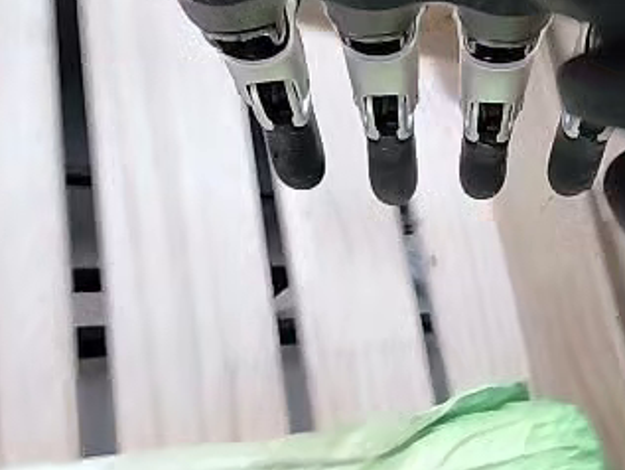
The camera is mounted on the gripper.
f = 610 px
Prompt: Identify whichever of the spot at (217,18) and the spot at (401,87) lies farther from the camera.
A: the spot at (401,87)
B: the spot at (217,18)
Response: A: the spot at (401,87)

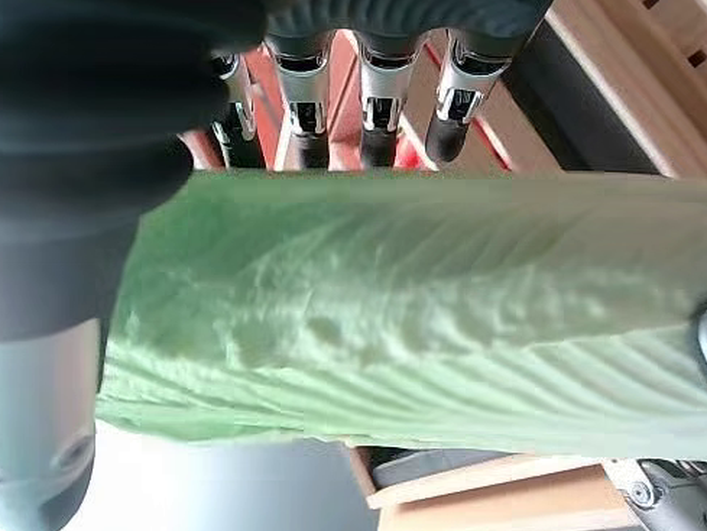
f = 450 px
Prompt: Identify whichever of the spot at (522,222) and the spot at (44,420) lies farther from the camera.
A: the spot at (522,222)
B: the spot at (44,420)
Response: A: the spot at (522,222)

